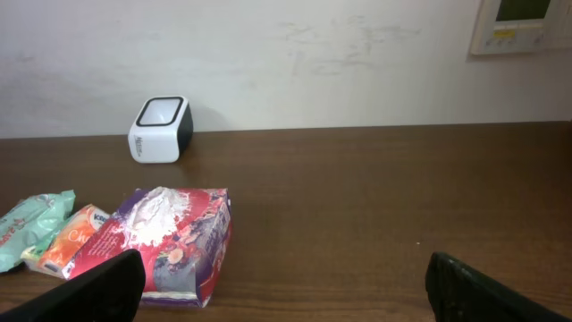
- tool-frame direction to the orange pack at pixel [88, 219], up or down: Down.
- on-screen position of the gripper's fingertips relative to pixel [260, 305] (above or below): Above.
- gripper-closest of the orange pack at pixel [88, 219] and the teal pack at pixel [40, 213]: The orange pack.
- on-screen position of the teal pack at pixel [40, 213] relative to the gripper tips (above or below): Above.
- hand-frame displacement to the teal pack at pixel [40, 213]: Left by 0.293 m, then down by 0.130 m, then forward by 0.213 m.
